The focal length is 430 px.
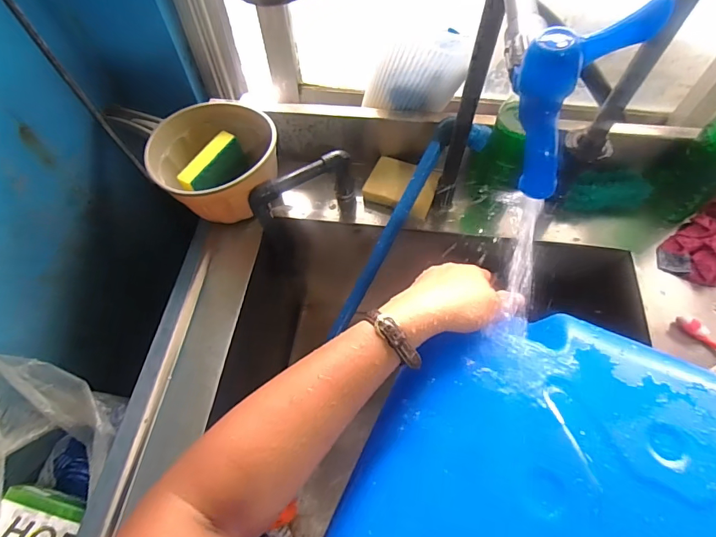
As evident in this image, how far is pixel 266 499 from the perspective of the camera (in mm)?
294

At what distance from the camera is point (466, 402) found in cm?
34.9

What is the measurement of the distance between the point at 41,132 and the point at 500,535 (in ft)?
2.137

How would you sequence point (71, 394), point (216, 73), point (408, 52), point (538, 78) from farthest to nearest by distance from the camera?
1. point (216, 73)
2. point (71, 394)
3. point (408, 52)
4. point (538, 78)

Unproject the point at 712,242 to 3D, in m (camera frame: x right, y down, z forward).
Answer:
(0.460, -0.036, 0.565)

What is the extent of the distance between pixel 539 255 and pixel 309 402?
52.8 centimetres

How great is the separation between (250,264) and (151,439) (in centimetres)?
24.1

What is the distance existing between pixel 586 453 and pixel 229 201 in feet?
1.573

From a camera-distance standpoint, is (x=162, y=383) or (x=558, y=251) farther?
(x=558, y=251)

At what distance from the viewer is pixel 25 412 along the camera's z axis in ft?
1.833

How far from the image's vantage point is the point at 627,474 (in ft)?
1.047

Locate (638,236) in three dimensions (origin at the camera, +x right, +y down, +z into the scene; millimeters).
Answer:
(422, -51, 652)

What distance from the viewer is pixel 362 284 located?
629 mm

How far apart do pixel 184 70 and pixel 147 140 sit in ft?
0.391

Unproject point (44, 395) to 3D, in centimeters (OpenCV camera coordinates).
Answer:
(-39.9, 15.9, 54.7)

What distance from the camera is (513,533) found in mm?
306

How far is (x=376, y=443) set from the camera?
359 mm

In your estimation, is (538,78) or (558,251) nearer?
(538,78)

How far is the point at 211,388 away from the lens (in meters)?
0.528

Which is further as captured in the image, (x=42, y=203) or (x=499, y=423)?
(x=42, y=203)

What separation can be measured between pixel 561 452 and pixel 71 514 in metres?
0.552

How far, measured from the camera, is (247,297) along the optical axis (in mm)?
588

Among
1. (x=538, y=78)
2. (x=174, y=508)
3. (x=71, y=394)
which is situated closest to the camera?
(x=538, y=78)
